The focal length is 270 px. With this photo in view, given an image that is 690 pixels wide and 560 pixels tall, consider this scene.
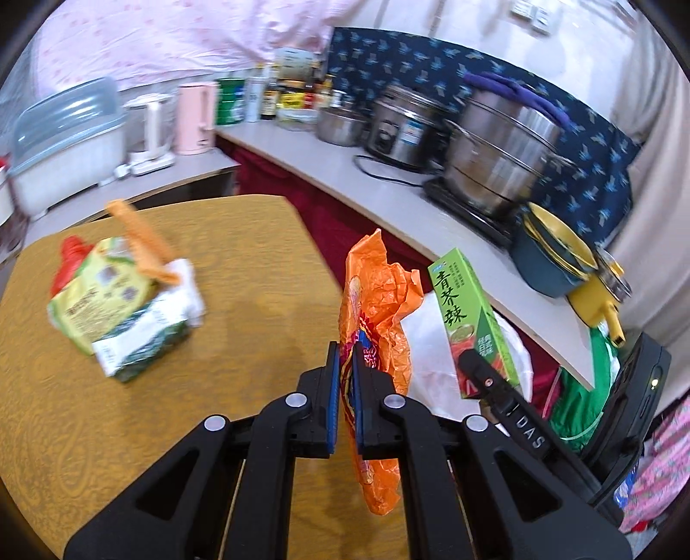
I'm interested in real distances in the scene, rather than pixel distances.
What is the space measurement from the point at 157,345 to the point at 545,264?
2.220ft

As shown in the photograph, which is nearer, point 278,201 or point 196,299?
point 196,299

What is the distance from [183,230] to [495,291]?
58.0cm

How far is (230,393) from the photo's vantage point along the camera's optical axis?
9.62 inches

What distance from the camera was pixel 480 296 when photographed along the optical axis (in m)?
0.21

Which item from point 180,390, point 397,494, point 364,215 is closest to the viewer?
point 397,494

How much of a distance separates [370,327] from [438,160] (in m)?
1.07

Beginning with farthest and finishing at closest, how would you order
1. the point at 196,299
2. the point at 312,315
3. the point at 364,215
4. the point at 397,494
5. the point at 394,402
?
the point at 364,215, the point at 312,315, the point at 196,299, the point at 397,494, the point at 394,402

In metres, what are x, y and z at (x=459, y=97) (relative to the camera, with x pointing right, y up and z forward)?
(0.409, 0.661, 0.732)

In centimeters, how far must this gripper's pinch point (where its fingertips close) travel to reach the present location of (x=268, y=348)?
19.4

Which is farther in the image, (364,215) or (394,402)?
(364,215)

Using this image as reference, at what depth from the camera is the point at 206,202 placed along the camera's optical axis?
1.536ft

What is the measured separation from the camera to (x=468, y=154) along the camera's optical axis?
532 mm

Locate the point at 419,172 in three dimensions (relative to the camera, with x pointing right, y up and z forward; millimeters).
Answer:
(247, 361, 816)

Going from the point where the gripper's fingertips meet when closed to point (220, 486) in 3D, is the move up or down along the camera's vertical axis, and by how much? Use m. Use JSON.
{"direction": "down", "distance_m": 0.017}

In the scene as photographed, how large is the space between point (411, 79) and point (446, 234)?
2.416ft

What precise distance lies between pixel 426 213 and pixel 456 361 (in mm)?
473

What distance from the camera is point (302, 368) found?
28.9 centimetres

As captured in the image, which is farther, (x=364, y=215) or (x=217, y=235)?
(x=364, y=215)

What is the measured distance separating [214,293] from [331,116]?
0.71 metres

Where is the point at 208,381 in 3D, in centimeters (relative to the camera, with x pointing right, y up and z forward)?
(-15.0, -11.0, 24.5)

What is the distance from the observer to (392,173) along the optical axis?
2.406 ft

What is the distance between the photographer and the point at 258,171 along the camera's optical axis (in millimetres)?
791

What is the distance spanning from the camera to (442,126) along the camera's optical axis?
702 mm

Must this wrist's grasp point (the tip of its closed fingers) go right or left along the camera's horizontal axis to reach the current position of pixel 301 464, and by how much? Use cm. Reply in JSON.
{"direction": "left", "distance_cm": 4.4}

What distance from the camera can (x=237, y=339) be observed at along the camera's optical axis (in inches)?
11.49

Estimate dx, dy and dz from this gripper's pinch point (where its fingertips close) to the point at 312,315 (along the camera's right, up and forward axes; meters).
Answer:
(-0.045, -0.013, 0.217)
